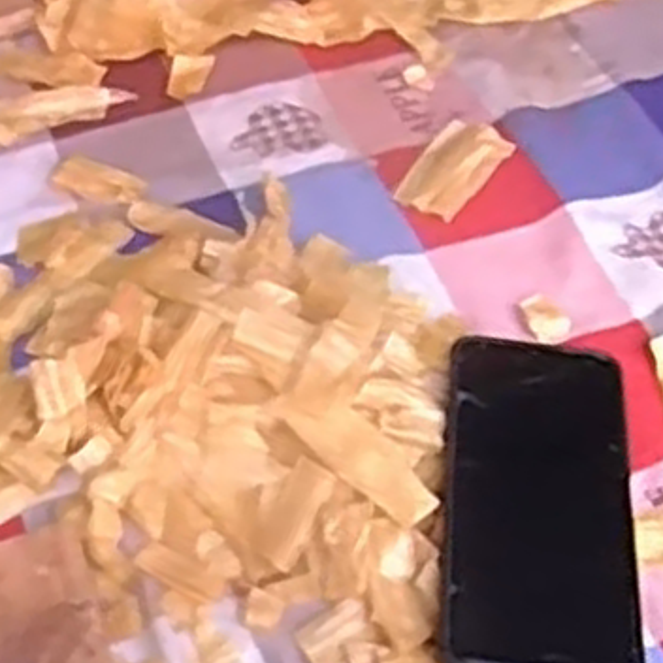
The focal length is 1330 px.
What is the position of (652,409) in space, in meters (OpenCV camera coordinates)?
(0.142, 0.034, 0.605)

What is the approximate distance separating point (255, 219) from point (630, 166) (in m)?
0.196

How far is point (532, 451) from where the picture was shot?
22.24 inches

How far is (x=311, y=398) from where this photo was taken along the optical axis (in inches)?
22.79

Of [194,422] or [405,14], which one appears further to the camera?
[405,14]

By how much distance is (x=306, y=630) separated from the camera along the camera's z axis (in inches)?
21.10

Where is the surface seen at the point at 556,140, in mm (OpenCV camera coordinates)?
(117, -100, 694)

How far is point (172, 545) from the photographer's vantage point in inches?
21.95

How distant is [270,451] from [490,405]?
3.77 inches

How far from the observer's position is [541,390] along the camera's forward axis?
1.918 feet

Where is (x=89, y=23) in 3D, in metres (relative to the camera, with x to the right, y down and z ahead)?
(-0.138, -0.176, 0.741)

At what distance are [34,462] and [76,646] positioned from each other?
0.142 meters

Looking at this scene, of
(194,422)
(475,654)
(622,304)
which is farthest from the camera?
(622,304)

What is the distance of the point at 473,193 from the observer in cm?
67.6

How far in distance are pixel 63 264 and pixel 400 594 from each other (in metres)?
0.237

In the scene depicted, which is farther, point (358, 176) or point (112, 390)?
point (358, 176)

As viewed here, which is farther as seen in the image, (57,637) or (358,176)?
(358,176)

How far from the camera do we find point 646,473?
58.3 cm

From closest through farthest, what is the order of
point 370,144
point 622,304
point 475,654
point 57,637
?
point 57,637, point 475,654, point 622,304, point 370,144

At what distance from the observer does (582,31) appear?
757 mm

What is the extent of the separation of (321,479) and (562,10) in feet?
1.139

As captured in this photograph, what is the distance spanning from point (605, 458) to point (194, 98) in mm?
307

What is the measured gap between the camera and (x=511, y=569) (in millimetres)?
530
